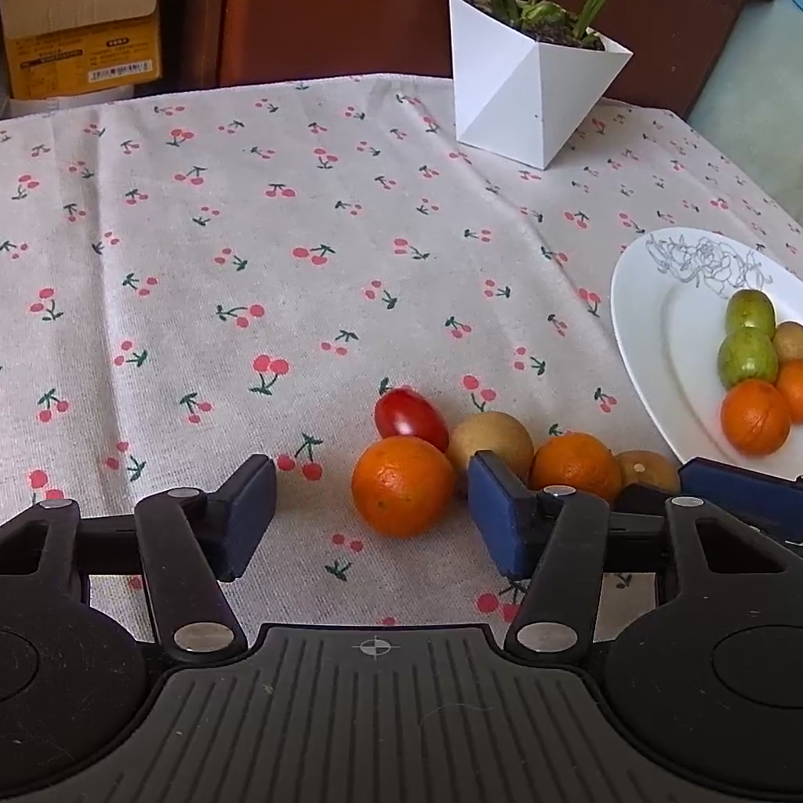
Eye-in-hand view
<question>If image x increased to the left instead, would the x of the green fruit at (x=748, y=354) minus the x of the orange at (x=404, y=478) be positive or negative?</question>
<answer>Negative.</answer>
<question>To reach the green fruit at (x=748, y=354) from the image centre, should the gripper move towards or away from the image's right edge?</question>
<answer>Towards.</answer>
